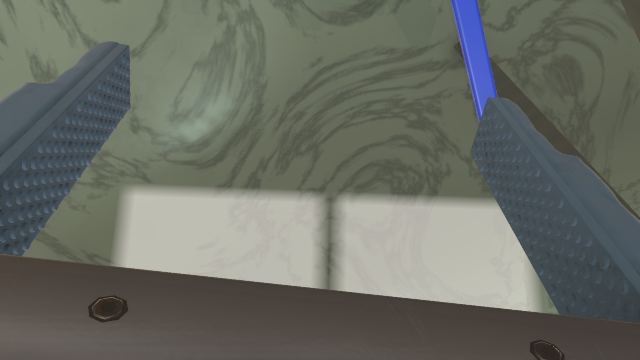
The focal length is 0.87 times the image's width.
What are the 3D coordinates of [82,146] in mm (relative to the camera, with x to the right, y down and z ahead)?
(-67, -9, 157)

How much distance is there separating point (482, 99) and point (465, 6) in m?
0.047

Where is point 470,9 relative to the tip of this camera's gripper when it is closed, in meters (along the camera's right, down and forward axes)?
(0.072, -0.049, 0.047)

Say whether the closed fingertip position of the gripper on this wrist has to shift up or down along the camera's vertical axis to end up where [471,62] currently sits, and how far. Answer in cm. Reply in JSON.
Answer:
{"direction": "up", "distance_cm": 2.7}

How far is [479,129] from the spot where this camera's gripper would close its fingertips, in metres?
0.065

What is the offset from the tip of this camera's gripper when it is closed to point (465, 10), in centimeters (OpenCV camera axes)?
(7.0, -4.8, 4.8)

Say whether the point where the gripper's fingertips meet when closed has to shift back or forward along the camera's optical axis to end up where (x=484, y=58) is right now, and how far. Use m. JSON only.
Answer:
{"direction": "forward", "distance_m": 0.059}

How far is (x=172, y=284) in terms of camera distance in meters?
0.077

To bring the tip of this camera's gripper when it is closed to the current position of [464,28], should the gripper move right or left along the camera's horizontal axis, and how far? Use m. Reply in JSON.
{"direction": "right", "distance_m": 0.071}

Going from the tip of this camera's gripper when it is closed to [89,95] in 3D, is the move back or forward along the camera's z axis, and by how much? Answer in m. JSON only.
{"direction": "back", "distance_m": 0.048}

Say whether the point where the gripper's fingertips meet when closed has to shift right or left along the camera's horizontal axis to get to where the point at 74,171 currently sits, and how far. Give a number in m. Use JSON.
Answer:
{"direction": "left", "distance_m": 0.063}

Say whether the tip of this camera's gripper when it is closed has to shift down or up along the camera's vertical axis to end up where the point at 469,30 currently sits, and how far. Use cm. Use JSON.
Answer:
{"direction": "up", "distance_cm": 4.0}

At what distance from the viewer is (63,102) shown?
146mm

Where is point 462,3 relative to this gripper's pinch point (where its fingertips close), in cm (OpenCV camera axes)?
(6.8, -5.1, 4.6)

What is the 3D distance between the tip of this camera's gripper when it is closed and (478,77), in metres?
0.104

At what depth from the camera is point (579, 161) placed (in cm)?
16.5

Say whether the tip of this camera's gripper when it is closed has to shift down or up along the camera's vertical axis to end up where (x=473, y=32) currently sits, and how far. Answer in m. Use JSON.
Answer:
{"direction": "up", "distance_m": 0.039}

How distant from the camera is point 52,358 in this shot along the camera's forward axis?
0.063m
